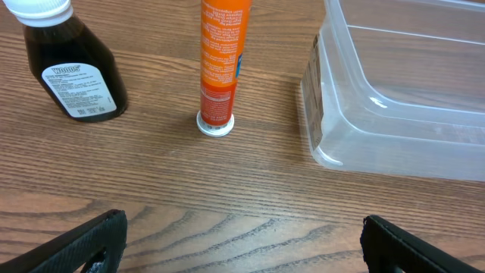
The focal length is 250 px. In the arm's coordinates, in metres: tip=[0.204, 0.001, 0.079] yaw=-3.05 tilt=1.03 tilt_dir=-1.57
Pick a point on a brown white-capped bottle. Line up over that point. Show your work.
Brown white-capped bottle: pixel (72, 72)
Where the gripper would land: (222, 255)
Error right in the image ≈ -0.111 m
Error up in the image ≈ 0.101 m
Image right, in the arm's axes = (cos(yaw), sin(yaw)) = (cos(-3.05), sin(-3.05)) = (-0.996, -0.091)
Image up, in the arm's axes = (-sin(yaw), cos(yaw)) = (0.091, -0.996)
Move = error right * image right + error up * image up = -0.111 * (-0.996, -0.091) + 0.101 * (0.091, -0.996) = (0.120, -0.090) m
Goal = tip + move = (0.204, 0.001) + (0.120, -0.090) = (0.324, -0.089) m
Distance to move = sqrt(0.120^2 + (-0.090)^2) = 0.150 m
Already lined up (within 0.02 m)? 0.150 >= 0.02, so no
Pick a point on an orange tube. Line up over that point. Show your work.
Orange tube: pixel (220, 68)
Where the gripper would land: (222, 255)
Error right in the image ≈ -0.013 m
Error up in the image ≈ 0.097 m
Image right, in the arm's axes = (cos(yaw), sin(yaw)) = (cos(-3.05), sin(-3.05)) = (-0.996, -0.091)
Image up, in the arm's axes = (-sin(yaw), cos(yaw)) = (0.091, -0.996)
Move = error right * image right + error up * image up = -0.013 * (-0.996, -0.091) + 0.097 * (0.091, -0.996) = (0.022, -0.095) m
Goal = tip + move = (0.204, 0.001) + (0.022, -0.095) = (0.226, -0.094) m
Distance to move = sqrt(0.022^2 + (-0.095)^2) = 0.098 m
Already lined up (within 0.02 m)? 0.098 >= 0.02, so no
